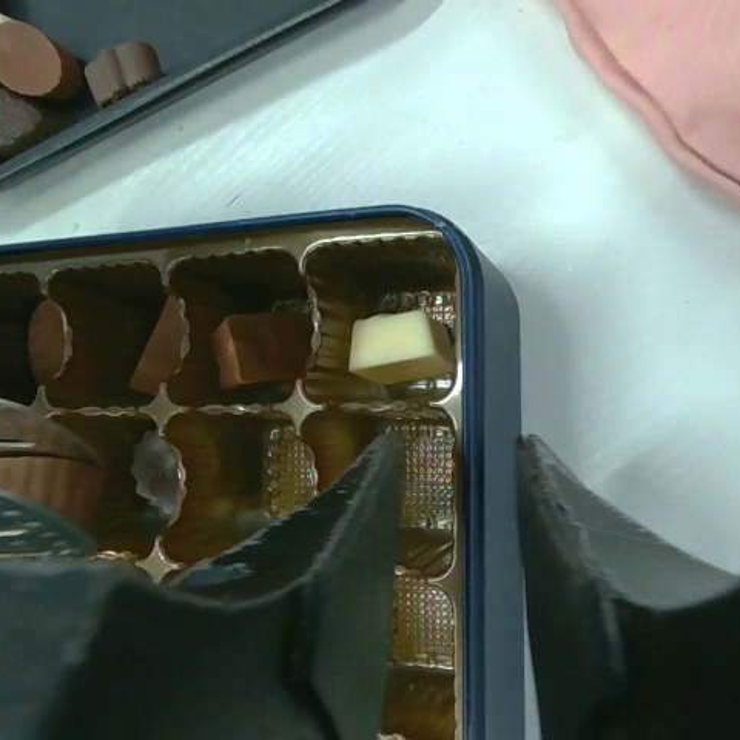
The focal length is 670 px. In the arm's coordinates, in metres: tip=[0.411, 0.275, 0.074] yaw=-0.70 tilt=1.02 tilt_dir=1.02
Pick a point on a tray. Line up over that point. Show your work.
Tray: pixel (210, 34)
Spot straight below the gripper: (464, 447)
Offset right in the picture ≈ -0.110 m
Offset up in the picture ≈ 0.154 m
Picture right, in the arm's axes = (cos(yaw), sin(yaw)) = (cos(-0.70), sin(-0.70)) = (0.765, -0.644)
Picture up, in the arm's axes = (-sin(yaw), cos(yaw)) = (0.644, 0.765)
Move = offset right * picture right + offset up * picture up = -0.110 * (0.765, -0.644) + 0.154 * (0.644, 0.765) = (0.015, 0.189) m
Target = tip + move = (0.411, 0.275) + (0.015, 0.189) = (0.426, 0.464) m
Distance to move = sqrt(0.015^2 + 0.189^2) = 0.190 m
Lined up before the move (within 0.02 m)? 0.190 >= 0.02, so no
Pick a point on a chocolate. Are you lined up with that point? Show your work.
Chocolate: pixel (33, 65)
Spot straight below the gripper: (464, 447)
Offset right in the picture ≈ -0.177 m
Offset up in the picture ≈ 0.143 m
Picture right, in the arm's axes = (cos(yaw), sin(yaw)) = (cos(-0.70), sin(-0.70)) = (0.765, -0.644)
Picture up, in the arm's axes = (-sin(yaw), cos(yaw)) = (0.644, 0.765)
Move = offset right * picture right + offset up * picture up = -0.177 * (0.765, -0.644) + 0.143 * (0.644, 0.765) = (-0.043, 0.223) m
Target = tip + move = (0.411, 0.275) + (-0.043, 0.223) = (0.368, 0.498) m
Distance to move = sqrt((-0.043)^2 + 0.223^2) = 0.227 m
Lined up (within 0.02 m)? 0.227 >= 0.02, so no
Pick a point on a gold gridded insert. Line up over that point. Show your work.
Gold gridded insert: pixel (264, 438)
Spot straight below the gripper: (464, 447)
Offset right in the picture ≈ -0.076 m
Offset up in the picture ≈ 0.003 m
Picture right, in the arm's axes = (cos(yaw), sin(yaw)) = (cos(-0.70), sin(-0.70)) = (0.765, -0.644)
Picture up, in the arm's axes = (-sin(yaw), cos(yaw)) = (0.644, 0.765)
Move = offset right * picture right + offset up * picture up = -0.076 * (0.765, -0.644) + 0.003 * (0.644, 0.765) = (-0.056, 0.051) m
Target = tip + move = (0.411, 0.275) + (-0.056, 0.051) = (0.355, 0.326) m
Distance to move = sqrt((-0.056)^2 + 0.051^2) = 0.076 m
Lined up before the move (within 0.02 m)? 0.076 >= 0.02, so no
